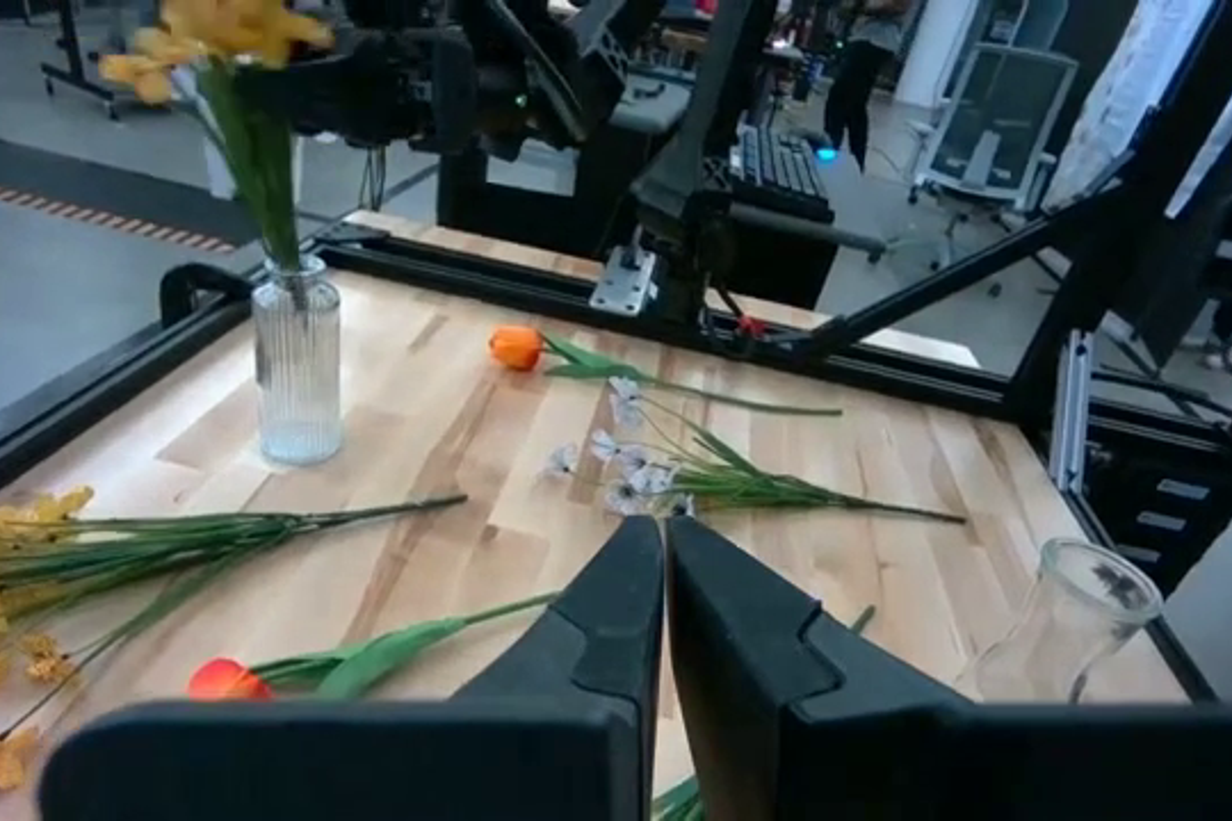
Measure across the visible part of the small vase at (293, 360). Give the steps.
Physical size ≈ 4.9 cm
Edges: (257, 361), (339, 359)
Apparent size = sqrt((339 - 257)^2 + (361 - 359)^2) = 82 px
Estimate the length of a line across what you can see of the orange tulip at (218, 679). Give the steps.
Physical size ≈ 3.0 cm
Edges: (190, 679), (261, 679)
Apparent size = 261 - 190 = 71 px
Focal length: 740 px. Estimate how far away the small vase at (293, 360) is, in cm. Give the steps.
Distance from the camera = focal length * physical size / apparent size = 740 * 4.9 / 82 = 44.2 cm
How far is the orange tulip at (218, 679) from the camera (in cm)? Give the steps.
Distance from the camera = focal length * physical size / apparent size = 740 * 3.0 / 71 = 31.3 cm
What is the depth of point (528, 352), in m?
0.64
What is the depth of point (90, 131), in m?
3.48
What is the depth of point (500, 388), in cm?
62.0
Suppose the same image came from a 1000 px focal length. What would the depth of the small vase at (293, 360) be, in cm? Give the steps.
Distance from the camera = focal length * physical size / apparent size = 1000 * 4.9 / 82 = 59.8 cm
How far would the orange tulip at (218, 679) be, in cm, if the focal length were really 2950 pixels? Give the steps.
Distance from the camera = focal length * physical size / apparent size = 2950 * 3.0 / 71 = 124.6 cm
